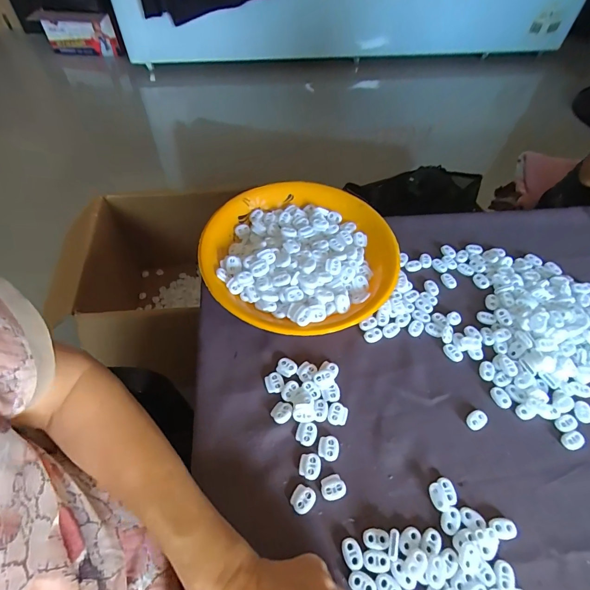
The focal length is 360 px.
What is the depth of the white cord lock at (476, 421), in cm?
37.0
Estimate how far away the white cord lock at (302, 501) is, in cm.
32.6
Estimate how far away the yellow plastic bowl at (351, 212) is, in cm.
46.4
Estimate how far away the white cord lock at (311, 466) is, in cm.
34.1
